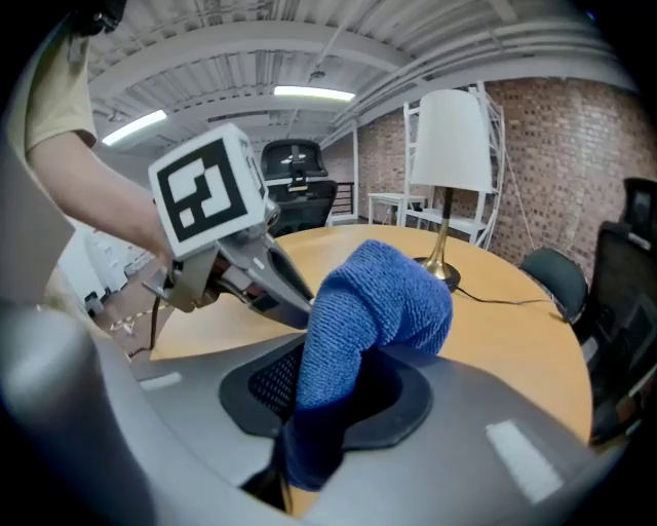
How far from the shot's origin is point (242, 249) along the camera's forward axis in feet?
0.36

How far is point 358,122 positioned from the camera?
2954mm

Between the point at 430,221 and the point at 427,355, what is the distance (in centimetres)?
264.7

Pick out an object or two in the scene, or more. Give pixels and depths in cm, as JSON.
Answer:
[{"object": "blue cloth", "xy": [375, 308], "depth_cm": 7.1}]

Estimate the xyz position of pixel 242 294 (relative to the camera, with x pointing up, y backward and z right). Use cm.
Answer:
(-3.1, -11.9, -7.4)

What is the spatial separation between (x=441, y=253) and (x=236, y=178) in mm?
366

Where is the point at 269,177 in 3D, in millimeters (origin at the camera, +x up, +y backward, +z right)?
(347, -603, -261)

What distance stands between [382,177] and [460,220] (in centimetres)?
200.6

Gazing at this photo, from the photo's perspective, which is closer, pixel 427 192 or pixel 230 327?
pixel 230 327

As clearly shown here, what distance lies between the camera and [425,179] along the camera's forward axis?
0.728 feet

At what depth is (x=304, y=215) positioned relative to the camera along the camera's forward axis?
89.6cm

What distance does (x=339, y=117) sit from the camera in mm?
2961

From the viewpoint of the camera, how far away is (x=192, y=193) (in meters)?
0.06

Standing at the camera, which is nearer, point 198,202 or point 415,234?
point 198,202

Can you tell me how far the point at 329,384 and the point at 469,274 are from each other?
0.45m

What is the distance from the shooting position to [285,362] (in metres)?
0.07

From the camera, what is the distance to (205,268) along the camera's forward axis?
9.3 centimetres

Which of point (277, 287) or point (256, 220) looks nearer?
point (256, 220)
